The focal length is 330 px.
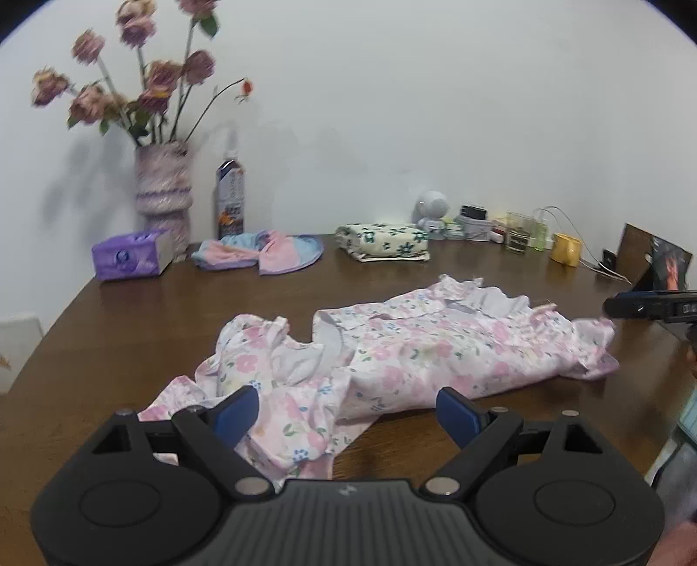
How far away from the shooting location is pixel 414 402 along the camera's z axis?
0.230 m

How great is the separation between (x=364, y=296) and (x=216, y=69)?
63.8 cm

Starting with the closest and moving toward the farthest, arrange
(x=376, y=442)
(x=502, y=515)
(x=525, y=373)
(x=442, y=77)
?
(x=502, y=515) → (x=376, y=442) → (x=525, y=373) → (x=442, y=77)

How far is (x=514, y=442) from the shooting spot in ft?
0.269

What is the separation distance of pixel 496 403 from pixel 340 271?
358 mm

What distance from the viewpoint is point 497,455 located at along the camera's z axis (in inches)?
2.80

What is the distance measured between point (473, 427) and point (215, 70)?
82.5cm

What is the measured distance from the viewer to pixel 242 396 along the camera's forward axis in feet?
0.409

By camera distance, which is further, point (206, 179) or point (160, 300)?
point (206, 179)

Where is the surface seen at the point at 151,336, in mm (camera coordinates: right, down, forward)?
(-233, 26, 332)

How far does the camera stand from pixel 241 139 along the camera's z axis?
64.7 cm

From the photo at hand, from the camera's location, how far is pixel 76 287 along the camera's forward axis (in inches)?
25.04

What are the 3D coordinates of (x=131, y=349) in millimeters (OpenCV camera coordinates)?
(-244, 40, 304)

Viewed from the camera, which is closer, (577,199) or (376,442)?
(376,442)

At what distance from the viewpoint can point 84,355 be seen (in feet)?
0.921

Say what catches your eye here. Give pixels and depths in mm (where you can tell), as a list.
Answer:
- table (410, 446): 229 mm
- floral garment (414, 348)

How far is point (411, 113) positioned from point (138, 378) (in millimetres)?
850

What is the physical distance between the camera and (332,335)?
33.6cm
